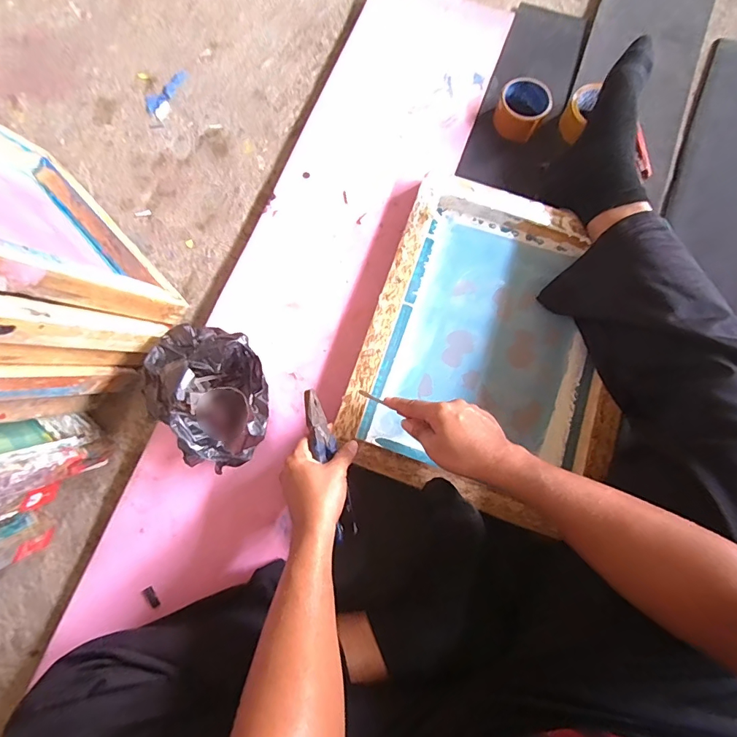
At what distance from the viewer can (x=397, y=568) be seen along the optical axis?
52.9cm

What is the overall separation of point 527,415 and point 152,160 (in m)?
0.74

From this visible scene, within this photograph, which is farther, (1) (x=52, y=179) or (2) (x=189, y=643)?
(1) (x=52, y=179)

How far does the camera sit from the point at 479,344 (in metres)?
0.64

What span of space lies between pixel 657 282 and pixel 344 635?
56.2 centimetres

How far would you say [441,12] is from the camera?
0.78 metres

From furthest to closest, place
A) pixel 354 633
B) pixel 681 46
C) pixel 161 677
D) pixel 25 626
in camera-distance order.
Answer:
1. pixel 681 46
2. pixel 25 626
3. pixel 354 633
4. pixel 161 677

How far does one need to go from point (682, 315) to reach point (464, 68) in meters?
0.57

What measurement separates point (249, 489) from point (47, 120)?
71.6cm

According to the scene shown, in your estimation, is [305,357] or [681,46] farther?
[681,46]

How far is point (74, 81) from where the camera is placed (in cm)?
74.7

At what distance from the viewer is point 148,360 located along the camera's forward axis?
1.826ft

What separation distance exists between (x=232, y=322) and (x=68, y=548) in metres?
0.38

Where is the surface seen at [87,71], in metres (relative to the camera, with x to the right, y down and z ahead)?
(-0.493, -0.520, 0.752)

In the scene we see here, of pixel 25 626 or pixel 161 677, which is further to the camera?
pixel 25 626

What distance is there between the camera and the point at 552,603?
480 mm

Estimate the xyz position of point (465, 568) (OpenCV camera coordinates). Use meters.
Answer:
(0.117, 0.239, 0.514)

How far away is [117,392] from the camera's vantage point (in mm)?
621

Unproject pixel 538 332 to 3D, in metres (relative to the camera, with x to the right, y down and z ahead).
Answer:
(0.254, -0.054, 0.643)

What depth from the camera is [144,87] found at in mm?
752

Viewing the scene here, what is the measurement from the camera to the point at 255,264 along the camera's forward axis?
2.214 ft

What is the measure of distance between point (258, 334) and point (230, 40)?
56.6cm

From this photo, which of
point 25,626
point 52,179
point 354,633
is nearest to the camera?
point 354,633
